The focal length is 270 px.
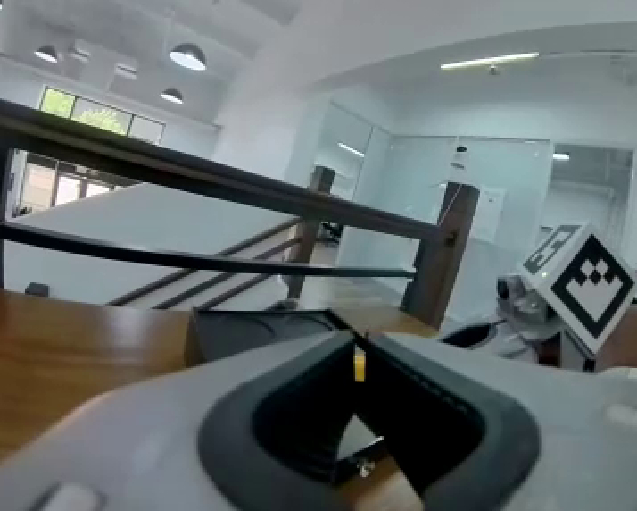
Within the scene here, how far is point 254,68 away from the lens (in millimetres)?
3983

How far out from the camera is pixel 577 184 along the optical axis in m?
3.519

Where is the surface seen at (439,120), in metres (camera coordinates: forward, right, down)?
(3.123, 1.640, -1.811)

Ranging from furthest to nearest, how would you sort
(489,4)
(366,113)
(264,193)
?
(366,113)
(489,4)
(264,193)

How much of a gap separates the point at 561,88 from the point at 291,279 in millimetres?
3549

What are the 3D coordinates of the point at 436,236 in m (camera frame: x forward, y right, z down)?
(1.215, 0.560, -0.077)

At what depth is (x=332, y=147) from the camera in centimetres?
372.4

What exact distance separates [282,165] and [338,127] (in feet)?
3.839

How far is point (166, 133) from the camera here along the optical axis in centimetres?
518.9

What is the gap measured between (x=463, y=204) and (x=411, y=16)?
150.1cm

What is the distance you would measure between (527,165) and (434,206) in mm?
1272

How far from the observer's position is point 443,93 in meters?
3.052

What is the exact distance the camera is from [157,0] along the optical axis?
279.4cm

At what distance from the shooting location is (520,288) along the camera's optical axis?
0.199m

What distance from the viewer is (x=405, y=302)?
1.232 m

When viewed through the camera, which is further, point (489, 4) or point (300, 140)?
point (300, 140)

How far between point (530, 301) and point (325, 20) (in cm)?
344.8

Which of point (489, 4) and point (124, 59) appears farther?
point (124, 59)

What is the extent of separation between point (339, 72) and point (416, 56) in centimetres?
82.8

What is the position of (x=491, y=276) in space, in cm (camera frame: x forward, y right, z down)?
(273.4, 194.6, 30.0)

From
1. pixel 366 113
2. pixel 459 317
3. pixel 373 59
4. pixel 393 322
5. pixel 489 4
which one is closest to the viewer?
pixel 393 322

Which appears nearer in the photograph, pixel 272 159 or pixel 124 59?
pixel 272 159

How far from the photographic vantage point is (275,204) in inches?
26.97
